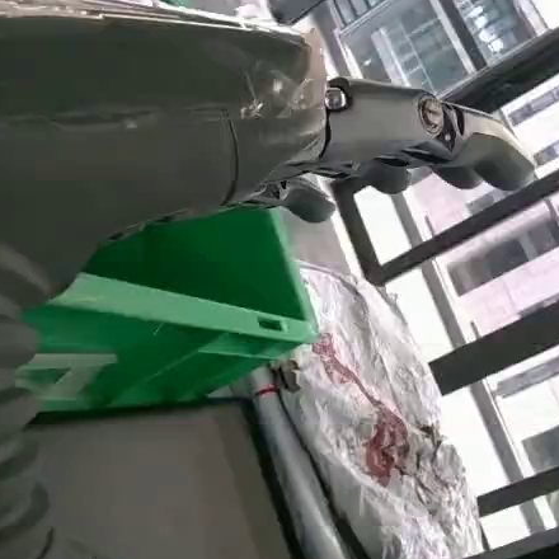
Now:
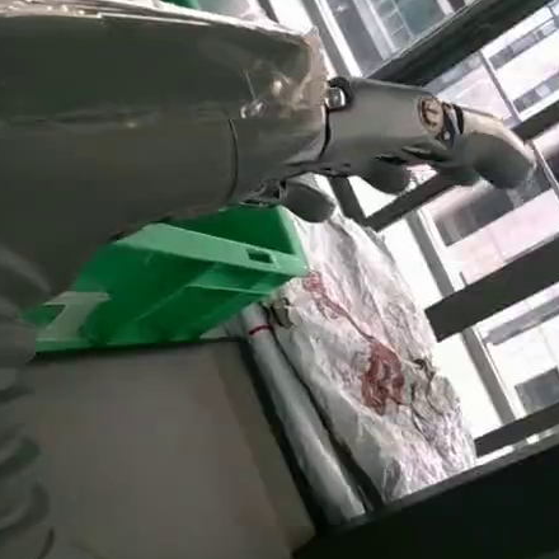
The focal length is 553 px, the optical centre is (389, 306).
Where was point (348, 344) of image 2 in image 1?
[355, 411]
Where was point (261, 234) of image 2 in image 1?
[272, 299]
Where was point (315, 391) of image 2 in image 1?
[318, 460]
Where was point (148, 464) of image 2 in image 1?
[141, 536]
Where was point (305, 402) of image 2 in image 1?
[307, 469]
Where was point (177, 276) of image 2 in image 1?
[186, 342]
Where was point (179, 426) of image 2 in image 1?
[177, 494]
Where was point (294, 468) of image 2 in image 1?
[291, 538]
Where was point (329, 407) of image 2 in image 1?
[331, 476]
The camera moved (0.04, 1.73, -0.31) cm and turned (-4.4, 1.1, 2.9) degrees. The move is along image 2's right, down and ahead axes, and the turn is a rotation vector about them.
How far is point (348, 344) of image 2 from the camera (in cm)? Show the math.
Match in image 1: (355, 411)
Lens distortion: small
Corrected for the turn = (355, 411) rotated by (4.4, -1.1, -2.9) degrees = (349, 369)
Disparity in y = 369 - 344 = 25 px
Pixels from centre = 369 - 306 = 63 px
Depth = (focal length × move down - pixels from centre × move ahead) / disparity = (553 × 1.73 - 63 × (-0.31)) / 25 = (956.69 - (-19.53)) / 25 = 976.22 / 25 = 39.0 cm
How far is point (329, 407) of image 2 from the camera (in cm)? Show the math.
Match in image 1: (331, 476)
Lens distortion: small
Corrected for the turn = (331, 476) rotated by (4.4, -1.1, -2.9) degrees = (329, 434)
Disparity in y = 434 - 407 = 27 px
Pixels from centre = 434 - 306 = 128 px
Depth = (focal length × move down - pixels from centre × move ahead) / disparity = (553 × 1.73 - 128 × (-0.31)) / 27 = (956.69 - (-39.68)) / 27 = 996.37 / 27 = 36.9 cm
